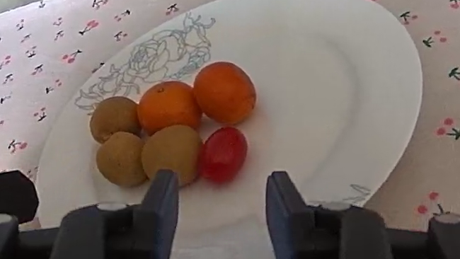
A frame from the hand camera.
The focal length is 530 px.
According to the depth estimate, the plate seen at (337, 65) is 0.264 m from the camera.
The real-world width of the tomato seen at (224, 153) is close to 0.020 m.
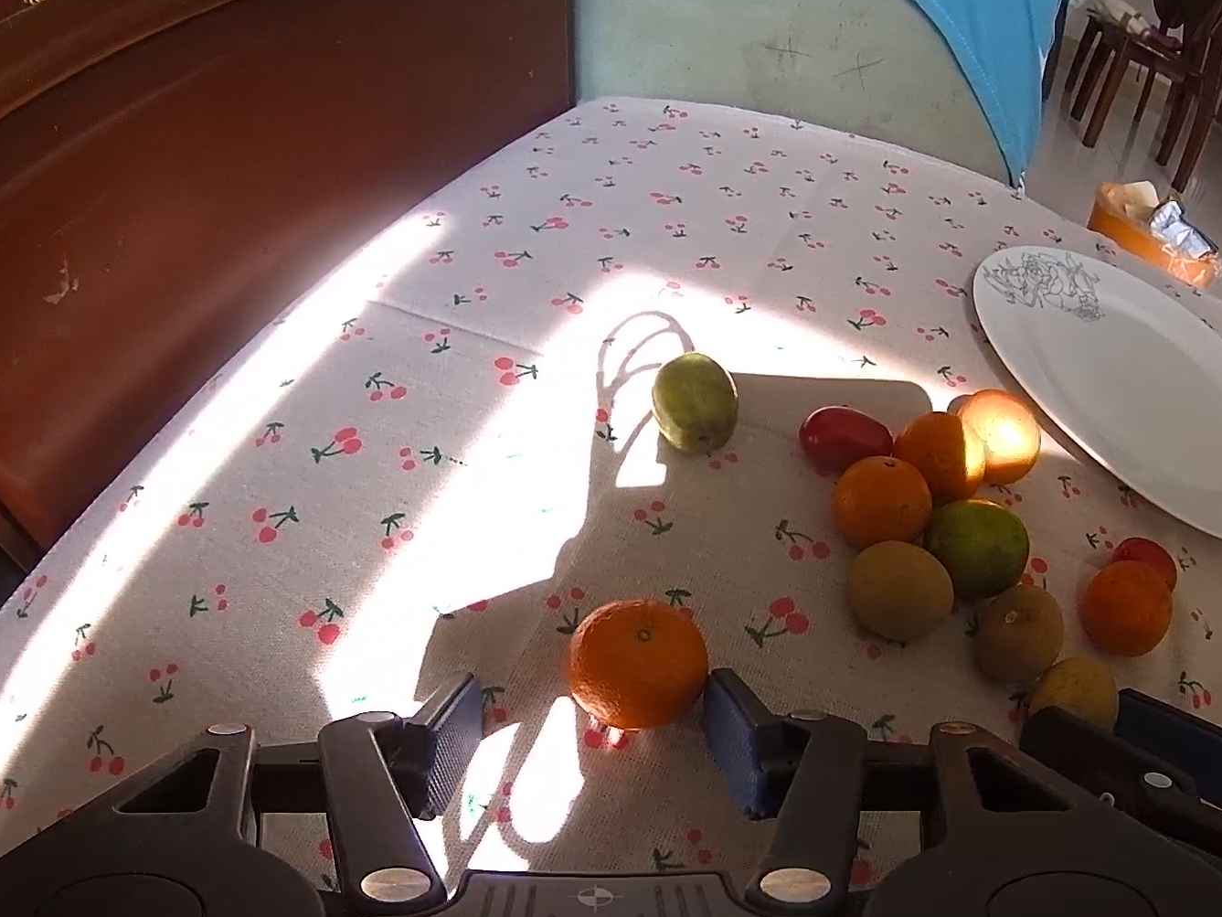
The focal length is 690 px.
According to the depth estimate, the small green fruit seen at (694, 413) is 0.210 m from the camera.
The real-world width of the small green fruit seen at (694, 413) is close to 0.028 m.
